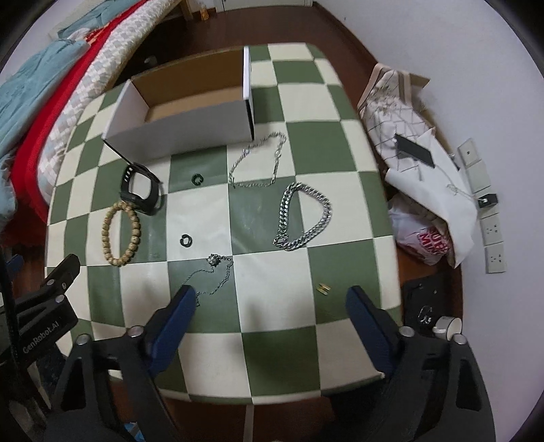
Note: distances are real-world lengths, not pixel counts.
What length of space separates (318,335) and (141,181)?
11.27 inches

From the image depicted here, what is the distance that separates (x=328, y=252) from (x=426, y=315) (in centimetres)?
68.7

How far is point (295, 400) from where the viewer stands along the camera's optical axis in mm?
179

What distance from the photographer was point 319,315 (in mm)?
199

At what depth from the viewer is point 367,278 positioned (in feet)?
0.672

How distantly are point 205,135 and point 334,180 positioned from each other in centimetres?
15.8

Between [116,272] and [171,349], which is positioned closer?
[171,349]

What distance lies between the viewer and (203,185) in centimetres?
23.1

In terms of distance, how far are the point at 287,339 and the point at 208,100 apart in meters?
0.332

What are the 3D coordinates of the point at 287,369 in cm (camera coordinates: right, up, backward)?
(1.8, -14.6, -18.7)

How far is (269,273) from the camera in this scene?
0.687ft

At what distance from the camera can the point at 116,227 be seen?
225mm

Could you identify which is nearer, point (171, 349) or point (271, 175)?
point (171, 349)

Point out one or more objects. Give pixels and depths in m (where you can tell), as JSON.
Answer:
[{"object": "box", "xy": [190, 112], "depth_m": 0.176}, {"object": "glossy green-and-cream checked table", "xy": [272, 356], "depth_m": 0.191}, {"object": "fine chain", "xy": [213, 275]}]

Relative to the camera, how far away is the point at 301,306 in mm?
201

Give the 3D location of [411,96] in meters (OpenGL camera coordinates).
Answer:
(0.527, 0.503, -0.527)

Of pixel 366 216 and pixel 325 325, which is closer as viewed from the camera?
pixel 325 325

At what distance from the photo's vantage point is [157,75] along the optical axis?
8.25 inches
